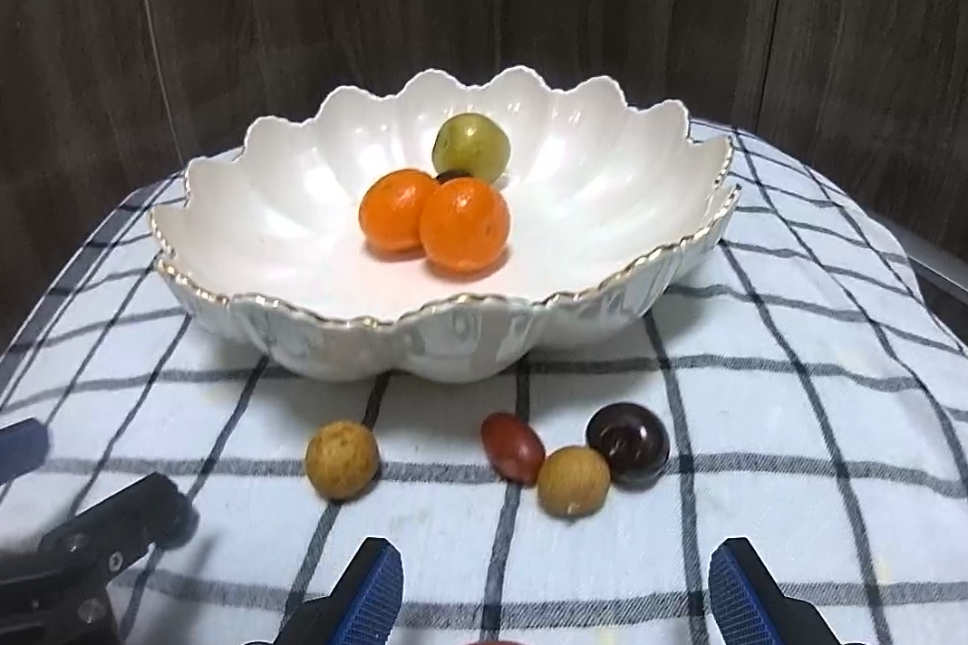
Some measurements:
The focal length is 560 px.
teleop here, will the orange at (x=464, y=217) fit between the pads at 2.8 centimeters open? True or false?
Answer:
False.
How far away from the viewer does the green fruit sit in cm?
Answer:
~30.1 centimeters.
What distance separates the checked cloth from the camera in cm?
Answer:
~18.5 centimeters.
